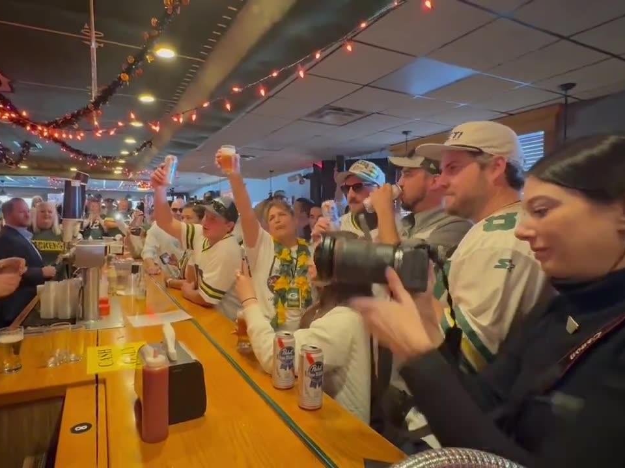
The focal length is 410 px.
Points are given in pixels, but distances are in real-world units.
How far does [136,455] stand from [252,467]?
25 centimetres

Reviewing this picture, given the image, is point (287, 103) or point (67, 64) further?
point (287, 103)

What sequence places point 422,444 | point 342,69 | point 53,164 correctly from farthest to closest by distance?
point 53,164, point 342,69, point 422,444

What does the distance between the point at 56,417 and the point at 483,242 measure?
1.34m

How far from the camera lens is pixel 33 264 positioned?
8.89 feet

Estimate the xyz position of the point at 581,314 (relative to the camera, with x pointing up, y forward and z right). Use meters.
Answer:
(-0.15, 0.78, 0.48)

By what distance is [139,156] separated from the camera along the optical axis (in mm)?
7883

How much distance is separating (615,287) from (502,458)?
15.3 inches

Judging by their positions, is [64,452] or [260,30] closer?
[64,452]

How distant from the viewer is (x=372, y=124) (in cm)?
501

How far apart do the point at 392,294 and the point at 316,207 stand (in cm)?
388

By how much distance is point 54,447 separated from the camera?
116 centimetres

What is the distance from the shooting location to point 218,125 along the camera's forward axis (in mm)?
5062

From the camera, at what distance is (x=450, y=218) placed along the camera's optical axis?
5.49 ft

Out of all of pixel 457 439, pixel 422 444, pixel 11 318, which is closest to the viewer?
pixel 457 439

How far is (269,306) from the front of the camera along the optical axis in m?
1.99

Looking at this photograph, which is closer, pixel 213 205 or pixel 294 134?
pixel 213 205

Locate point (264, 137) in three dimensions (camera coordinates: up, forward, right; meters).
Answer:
(1.38, 5.77, -0.70)

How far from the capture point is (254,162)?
8.07m

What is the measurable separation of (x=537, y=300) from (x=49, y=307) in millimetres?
1821

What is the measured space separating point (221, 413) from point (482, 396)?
61 centimetres

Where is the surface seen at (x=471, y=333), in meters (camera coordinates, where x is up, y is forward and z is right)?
(-0.26, 1.11, 0.41)

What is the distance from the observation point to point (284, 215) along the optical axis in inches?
82.1
